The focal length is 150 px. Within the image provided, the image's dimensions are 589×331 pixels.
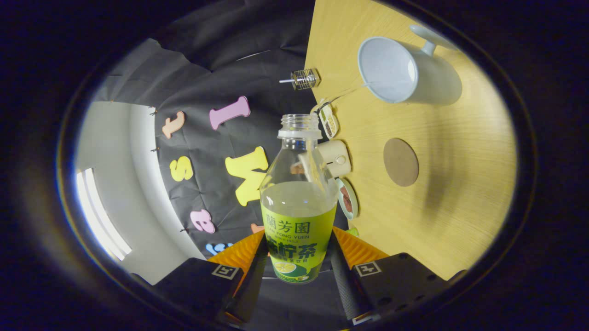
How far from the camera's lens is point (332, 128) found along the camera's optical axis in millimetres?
598

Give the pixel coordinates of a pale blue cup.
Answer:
(405,71)

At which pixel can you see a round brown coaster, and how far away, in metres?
[401,162], 0.259 metres

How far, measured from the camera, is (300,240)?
0.092 metres

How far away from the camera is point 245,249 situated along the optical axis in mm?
93

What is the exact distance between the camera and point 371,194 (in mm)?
472

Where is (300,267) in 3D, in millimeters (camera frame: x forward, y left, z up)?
(102, -1, -101)

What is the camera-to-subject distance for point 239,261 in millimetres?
75

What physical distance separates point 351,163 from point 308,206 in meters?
0.553

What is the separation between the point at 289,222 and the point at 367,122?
0.379 m

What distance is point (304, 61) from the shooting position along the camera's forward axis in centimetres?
67.7

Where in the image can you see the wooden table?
[455,202]

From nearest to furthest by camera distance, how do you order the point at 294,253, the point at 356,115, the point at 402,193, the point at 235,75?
the point at 294,253 < the point at 402,193 < the point at 356,115 < the point at 235,75

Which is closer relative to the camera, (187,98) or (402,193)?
(402,193)

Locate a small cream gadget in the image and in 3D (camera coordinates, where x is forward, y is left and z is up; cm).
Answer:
(336, 158), at (49.6, -12.8, 3.9)

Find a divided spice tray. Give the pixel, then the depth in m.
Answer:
(328, 120), 0.598 m

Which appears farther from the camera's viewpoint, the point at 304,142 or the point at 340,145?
the point at 340,145

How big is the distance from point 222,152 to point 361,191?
797 millimetres

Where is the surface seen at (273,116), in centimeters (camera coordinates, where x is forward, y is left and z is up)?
(75.8, 13.8, 33.1)

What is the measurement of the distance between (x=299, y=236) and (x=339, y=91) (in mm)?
526

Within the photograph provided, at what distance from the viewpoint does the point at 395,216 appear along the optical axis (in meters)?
0.323

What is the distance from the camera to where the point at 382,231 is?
0.421 metres
